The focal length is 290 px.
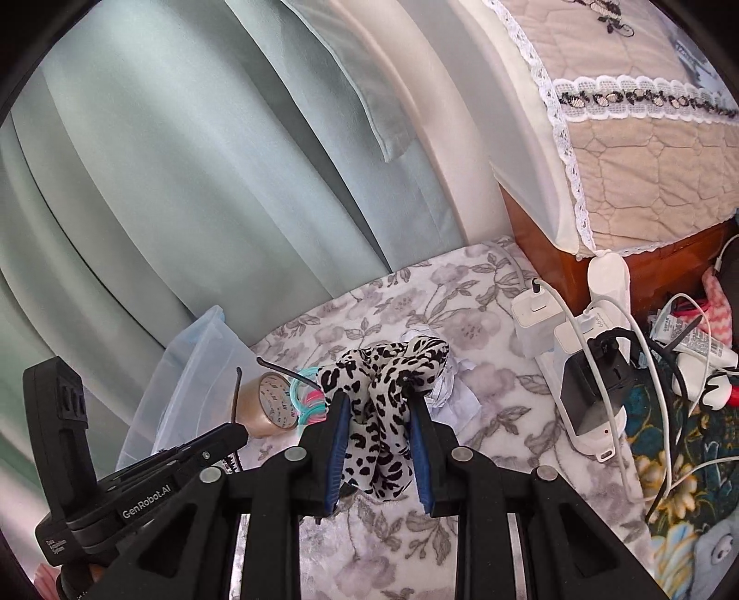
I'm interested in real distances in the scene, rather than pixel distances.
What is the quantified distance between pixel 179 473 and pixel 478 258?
427 mm

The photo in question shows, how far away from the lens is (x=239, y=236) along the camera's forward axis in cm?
39.8

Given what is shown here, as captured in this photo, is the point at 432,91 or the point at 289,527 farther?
the point at 432,91

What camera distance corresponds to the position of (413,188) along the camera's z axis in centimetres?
36.3

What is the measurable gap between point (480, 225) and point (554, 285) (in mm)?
190

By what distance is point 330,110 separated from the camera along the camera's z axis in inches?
10.22

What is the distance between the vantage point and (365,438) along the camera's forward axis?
0.383 feet

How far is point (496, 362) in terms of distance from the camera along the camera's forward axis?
279mm

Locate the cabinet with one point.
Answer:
[647, 263]

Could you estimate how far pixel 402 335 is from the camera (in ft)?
1.25

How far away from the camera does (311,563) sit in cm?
21.8

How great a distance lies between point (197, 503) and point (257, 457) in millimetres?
376

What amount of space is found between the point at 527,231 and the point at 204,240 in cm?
46.6

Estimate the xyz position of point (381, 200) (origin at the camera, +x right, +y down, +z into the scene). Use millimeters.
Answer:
(9, -173, 366)

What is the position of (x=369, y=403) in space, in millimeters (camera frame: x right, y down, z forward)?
(-2, 34, 120)

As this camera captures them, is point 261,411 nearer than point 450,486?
No

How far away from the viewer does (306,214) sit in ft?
1.20

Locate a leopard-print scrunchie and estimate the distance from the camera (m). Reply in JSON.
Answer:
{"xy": [384, 393], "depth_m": 0.114}
